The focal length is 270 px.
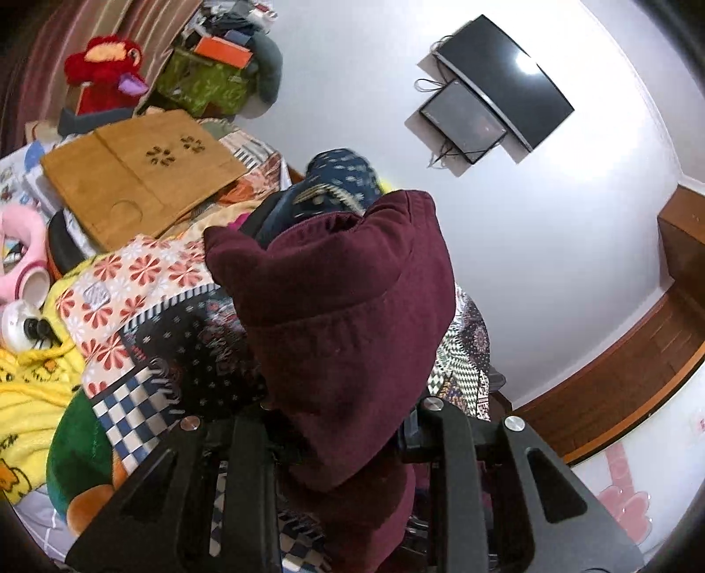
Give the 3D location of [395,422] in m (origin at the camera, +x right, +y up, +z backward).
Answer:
(0.013, -0.042, -0.074)

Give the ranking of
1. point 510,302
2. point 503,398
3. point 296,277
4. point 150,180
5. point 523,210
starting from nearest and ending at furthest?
point 296,277
point 150,180
point 523,210
point 510,302
point 503,398

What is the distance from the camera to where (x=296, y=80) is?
1.198 m

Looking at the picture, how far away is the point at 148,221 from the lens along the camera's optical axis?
0.369m

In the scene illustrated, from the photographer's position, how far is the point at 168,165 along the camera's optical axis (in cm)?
45.8

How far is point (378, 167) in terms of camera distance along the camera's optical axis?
138.8 cm

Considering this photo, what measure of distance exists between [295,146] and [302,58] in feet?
1.859

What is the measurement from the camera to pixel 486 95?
994mm

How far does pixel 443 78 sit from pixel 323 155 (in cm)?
125.7

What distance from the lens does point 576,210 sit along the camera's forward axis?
1.186m

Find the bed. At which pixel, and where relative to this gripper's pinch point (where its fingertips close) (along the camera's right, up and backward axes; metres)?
(146, 282), offset (-0.225, 0.037, -0.099)

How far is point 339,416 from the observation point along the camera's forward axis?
0.068 meters

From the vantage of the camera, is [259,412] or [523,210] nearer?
[259,412]

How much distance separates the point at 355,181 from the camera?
301 millimetres

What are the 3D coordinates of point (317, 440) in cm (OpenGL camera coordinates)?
(-1.1, -4.5, -6.8)

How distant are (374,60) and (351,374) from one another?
1.591 m

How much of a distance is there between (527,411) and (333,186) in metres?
2.461

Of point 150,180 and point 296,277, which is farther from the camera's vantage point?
point 150,180
